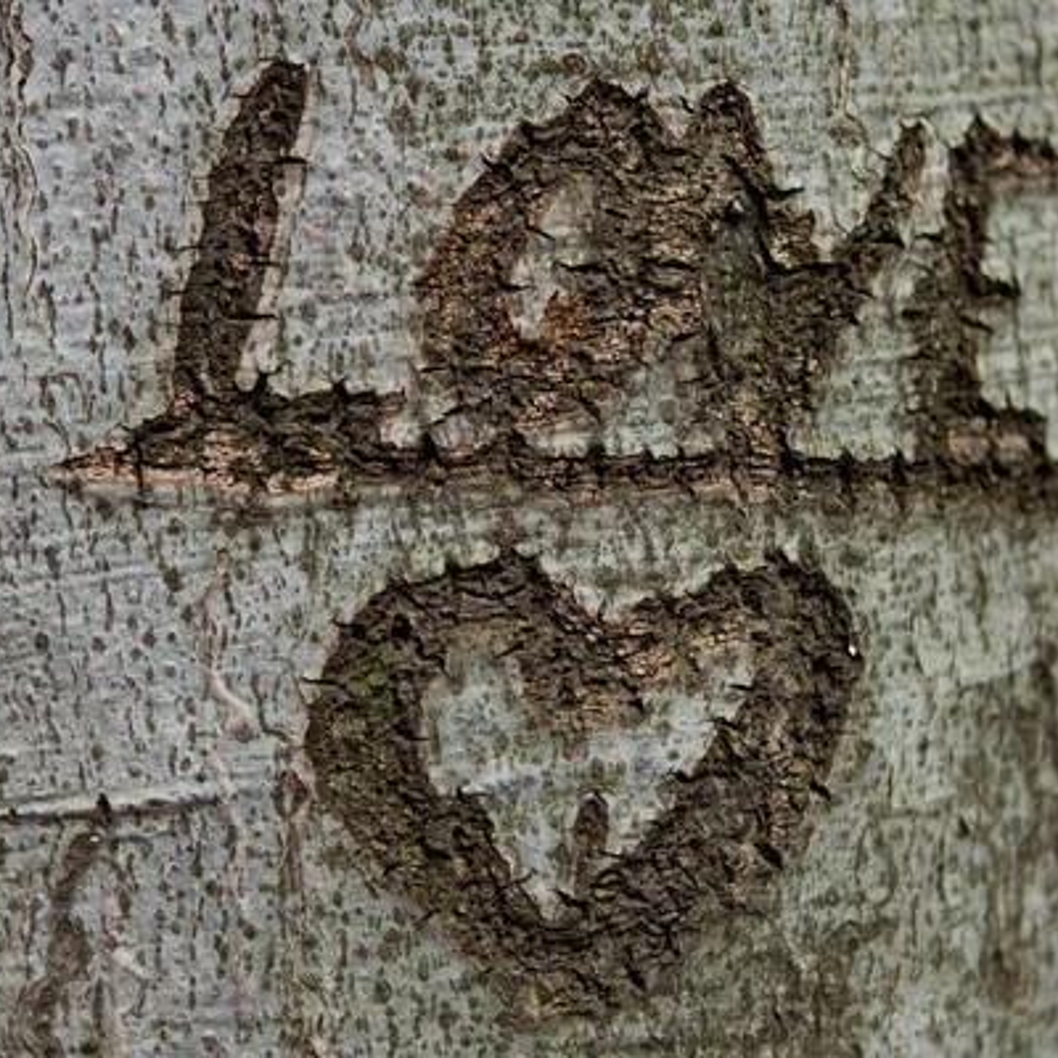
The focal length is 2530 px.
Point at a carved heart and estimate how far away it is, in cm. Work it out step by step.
Position in the image: (556, 749)
Endpoints: (324, 797), (842, 718)
Apparent size = √((842 − 324)² + (797 − 718)²) = 524 px
Real size ≈ 10.5 cm
Distance from the camera = focal length × real size / apparent size = 2530 × 10.5 / 524 = 50.7 cm
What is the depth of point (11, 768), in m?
0.49
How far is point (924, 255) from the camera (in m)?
0.53
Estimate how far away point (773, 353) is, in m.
0.52
